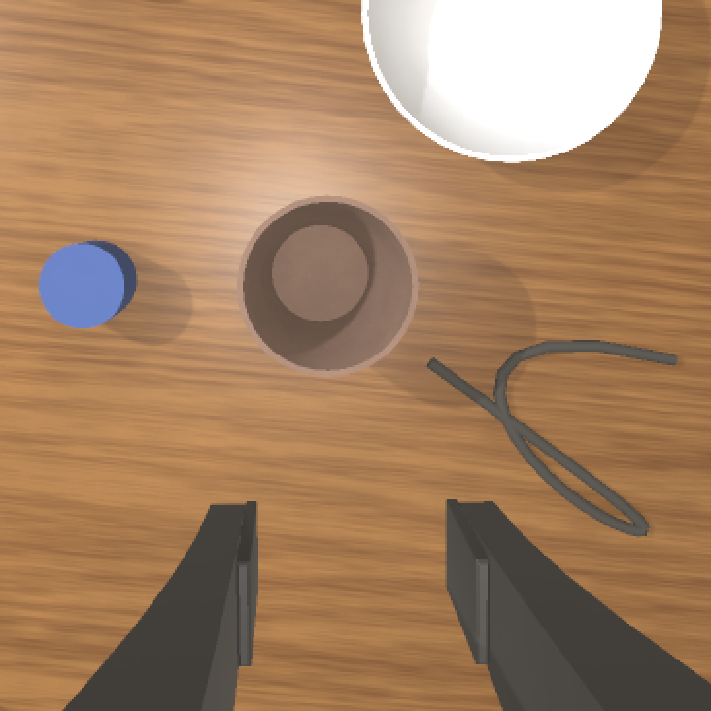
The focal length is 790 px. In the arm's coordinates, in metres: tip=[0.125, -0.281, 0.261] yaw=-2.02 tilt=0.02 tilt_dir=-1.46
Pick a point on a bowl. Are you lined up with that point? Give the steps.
Bowl: pixel (511, 8)
Spot straight below the gripper: (304, 313)
Gap right in the picture ≈ 0.123 m
Gap up in the picture ≈ 0.176 m
Picture right, in the arm's axes = (cos(yaw), sin(yaw)) = (cos(-2.02), sin(-2.02)) = (-0.434, -0.901)
Picture up, in the arm's axes = (-sin(yaw), cos(yaw)) = (0.901, -0.434)
Move = gap right × picture right + gap up × picture up = 0.123 × (-0.434, -0.901) + 0.176 × (0.901, -0.434) = (0.105, -0.187) m
New position = tip + move = (0.125, -0.281) + (0.105, -0.187) = (0.230, -0.468) m
Length of the move = √(0.105² + (-0.187)²) = 0.214 m
Lined up (within 0.02 m)? 0.214 ≥ 0.02, so no
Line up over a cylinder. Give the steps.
Cylinder: pixel (88, 284)
Spot straight below the gripper: (304, 313)
Gap right in the picture ≈ -0.117 m
Gap up in the picture ≈ 0.022 m
Picture right, in the arm's axes = (cos(yaw), sin(yaw)) = (cos(-2.02), sin(-2.02)) = (-0.434, -0.901)
Picture up, in the arm's axes = (-sin(yaw), cos(yaw)) = (0.901, -0.434)
Move = gap right × picture right + gap up × picture up = -0.117 × (-0.434, -0.901) + 0.022 × (0.901, -0.434) = (0.071, 0.096) m
New position = tip + move = (0.125, -0.281) + (0.071, 0.096) = (0.196, -0.185) m
Length of the move = √(0.071² + 0.096²) = 0.119 m
Lined up before moving (within 0.02 m)? 0.119 ≥ 0.02, so no
